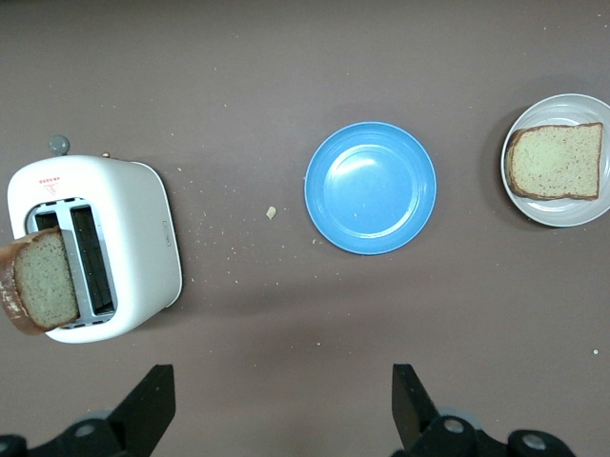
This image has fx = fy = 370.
If someone accidentally deleted half the image and the toaster vanished, which half went, left or right?
Answer: Left
Before grasping, the arm should get the toaster into the image centre. Should the camera yaw left or right?
Answer: Left
